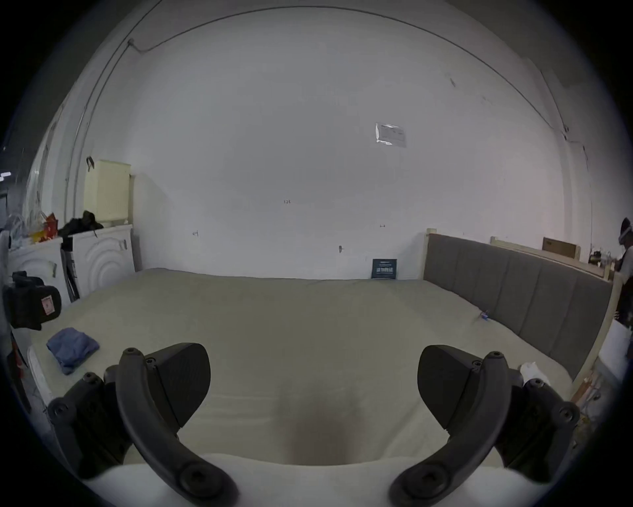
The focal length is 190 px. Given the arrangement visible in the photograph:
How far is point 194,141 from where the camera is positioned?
3.265 feet

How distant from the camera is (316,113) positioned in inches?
39.89

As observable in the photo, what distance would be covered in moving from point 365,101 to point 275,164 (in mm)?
785

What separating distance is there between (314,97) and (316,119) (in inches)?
7.65

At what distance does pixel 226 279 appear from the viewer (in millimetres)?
1048

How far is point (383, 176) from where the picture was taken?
3.650ft

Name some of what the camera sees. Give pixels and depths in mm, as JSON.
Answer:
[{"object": "bed", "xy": [309, 326], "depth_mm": 615}]

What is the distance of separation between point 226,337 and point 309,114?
4.269ft

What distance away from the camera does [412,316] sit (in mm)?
656

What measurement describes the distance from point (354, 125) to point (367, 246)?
2.682 ft

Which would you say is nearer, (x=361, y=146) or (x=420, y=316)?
(x=420, y=316)

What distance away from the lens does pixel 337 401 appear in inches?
12.50

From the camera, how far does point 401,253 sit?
1.209m

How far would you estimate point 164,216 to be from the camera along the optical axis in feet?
3.542

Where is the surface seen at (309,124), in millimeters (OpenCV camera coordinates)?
(-49, -836, 1029)

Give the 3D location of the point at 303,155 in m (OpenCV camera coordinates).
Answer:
(-0.082, -0.613, 1.068)

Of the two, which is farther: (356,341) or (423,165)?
(423,165)

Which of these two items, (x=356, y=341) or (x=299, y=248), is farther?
(x=299, y=248)
